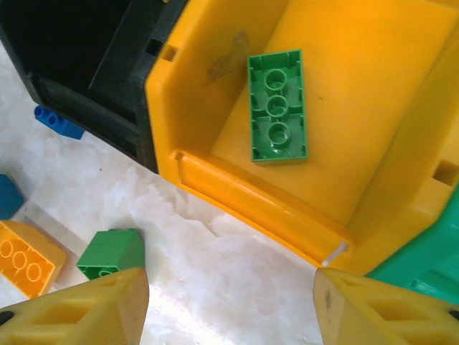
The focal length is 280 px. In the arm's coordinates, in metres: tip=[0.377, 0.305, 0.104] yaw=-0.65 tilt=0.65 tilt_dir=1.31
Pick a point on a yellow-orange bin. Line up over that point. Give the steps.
Yellow-orange bin: pixel (376, 180)
Where the gripper would land: (270, 250)
Offset right in the image ≈ 0.063 m
Offset up in the image ≈ 0.041 m
Image right, in the arm's axes = (cos(yaw), sin(yaw)) = (cos(-0.65), sin(-0.65)) = (0.796, -0.605)
Image up, in the arm's axes = (-sin(yaw), cos(yaw)) = (0.605, 0.796)
Move = offset right × image right + offset up × image up = 0.063 × (0.796, -0.605) + 0.041 × (0.605, 0.796) = (0.075, -0.005) m
Target = tip + move = (0.377, 0.305) + (0.075, -0.005) = (0.452, 0.300) m
Length of the move = √(0.075² + (-0.005)²) = 0.075 m
Lined up before moving (within 0.02 m)? 0.075 ≥ 0.02, so no
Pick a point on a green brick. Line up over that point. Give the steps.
Green brick: pixel (115, 251)
Where the gripper would land: (270, 250)
Offset right in the image ≈ -0.096 m
Offset up in the image ≈ 0.000 m
Image right, in the arm's axes = (cos(yaw), sin(yaw)) = (cos(-0.65), sin(-0.65)) = (0.796, -0.605)
Image up, in the arm's axes = (-sin(yaw), cos(yaw)) = (0.605, 0.796)
Move = offset right × image right + offset up × image up = -0.096 × (0.796, -0.605) + 0.000 × (0.605, 0.796) = (-0.076, 0.058) m
Target = tip + move = (0.377, 0.305) + (-0.076, 0.058) = (0.301, 0.363) m
Length of the move = √((-0.076)² + 0.058²) = 0.096 m
Lined up before moving (within 0.02 m)? 0.096 ≥ 0.02, so no
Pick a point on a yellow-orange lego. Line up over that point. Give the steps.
Yellow-orange lego: pixel (32, 261)
Where the gripper would land: (270, 250)
Offset right in the image ≈ -0.169 m
Offset up in the image ≈ -0.010 m
Image right, in the arm's axes = (cos(yaw), sin(yaw)) = (cos(-0.65), sin(-0.65)) = (0.796, -0.605)
Image up, in the arm's axes = (-sin(yaw), cos(yaw)) = (0.605, 0.796)
Move = offset right × image right + offset up × image up = -0.169 × (0.796, -0.605) + (-0.010) × (0.605, 0.796) = (-0.141, 0.094) m
Target = tip + move = (0.377, 0.305) + (-0.141, 0.094) = (0.236, 0.399) m
Length of the move = √((-0.141)² + 0.094²) = 0.169 m
Lined up before moving (within 0.02 m)? 0.169 ≥ 0.02, so no
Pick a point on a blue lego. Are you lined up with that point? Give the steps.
Blue lego: pixel (48, 118)
Where the gripper would land: (270, 250)
Offset right in the image ≈ -0.162 m
Offset up in the image ≈ 0.096 m
Image right, in the arm's axes = (cos(yaw), sin(yaw)) = (cos(-0.65), sin(-0.65)) = (0.796, -0.605)
Image up, in the arm's axes = (-sin(yaw), cos(yaw)) = (0.605, 0.796)
Move = offset right × image right + offset up × image up = -0.162 × (0.796, -0.605) + 0.096 × (0.605, 0.796) = (-0.071, 0.174) m
Target = tip + move = (0.377, 0.305) + (-0.071, 0.174) = (0.306, 0.479) m
Length of the move = √((-0.071)² + 0.174²) = 0.188 m
Lined up (within 0.02 m)? 0.188 ≥ 0.02, so no
